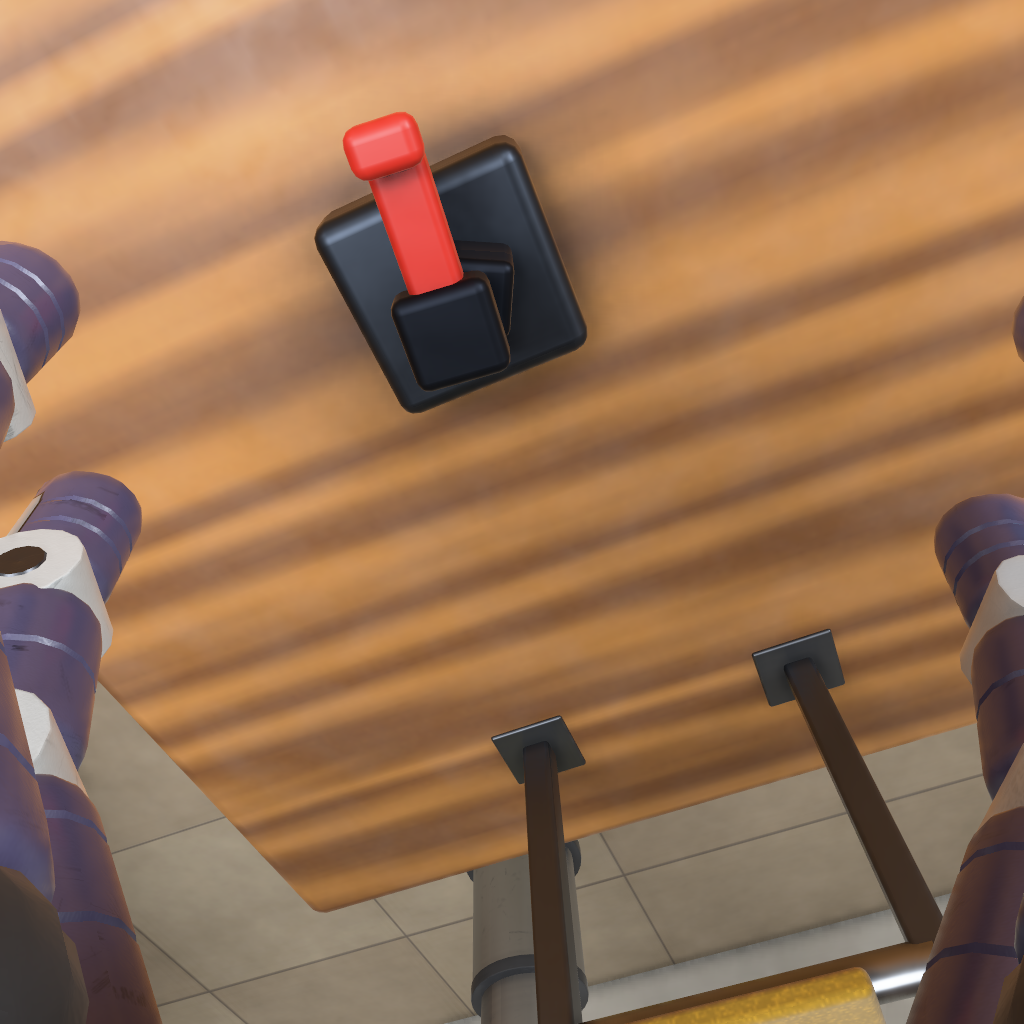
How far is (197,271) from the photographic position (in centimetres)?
36.3

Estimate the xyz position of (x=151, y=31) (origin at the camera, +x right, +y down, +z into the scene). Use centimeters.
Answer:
(-13.8, -18.4, 31.5)

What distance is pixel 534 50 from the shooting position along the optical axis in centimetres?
32.3

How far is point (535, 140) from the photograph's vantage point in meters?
0.34

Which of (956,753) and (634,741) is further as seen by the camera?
(956,753)

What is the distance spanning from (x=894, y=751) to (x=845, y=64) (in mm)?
1645

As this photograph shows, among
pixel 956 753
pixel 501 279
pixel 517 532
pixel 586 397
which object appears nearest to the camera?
pixel 501 279

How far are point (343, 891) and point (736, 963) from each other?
5.805ft

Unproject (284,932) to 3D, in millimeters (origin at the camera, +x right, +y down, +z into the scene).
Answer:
(-538, 994, 1944)

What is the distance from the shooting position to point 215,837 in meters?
1.76

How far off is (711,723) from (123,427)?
381 millimetres

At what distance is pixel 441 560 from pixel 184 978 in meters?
2.09

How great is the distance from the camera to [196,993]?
2.07 m

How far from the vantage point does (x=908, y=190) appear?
35.5 centimetres

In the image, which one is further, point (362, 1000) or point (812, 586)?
point (362, 1000)

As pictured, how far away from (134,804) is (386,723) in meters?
1.45

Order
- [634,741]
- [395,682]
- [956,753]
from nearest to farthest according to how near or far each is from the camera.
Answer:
[395,682]
[634,741]
[956,753]

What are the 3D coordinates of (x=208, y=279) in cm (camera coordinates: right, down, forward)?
(-13.5, -10.3, 36.5)

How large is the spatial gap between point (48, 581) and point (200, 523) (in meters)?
0.27

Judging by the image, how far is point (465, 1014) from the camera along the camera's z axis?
85.08 inches

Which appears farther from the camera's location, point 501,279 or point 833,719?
point 833,719

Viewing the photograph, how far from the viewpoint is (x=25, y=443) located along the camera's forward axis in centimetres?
40.4

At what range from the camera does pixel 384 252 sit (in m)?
0.33
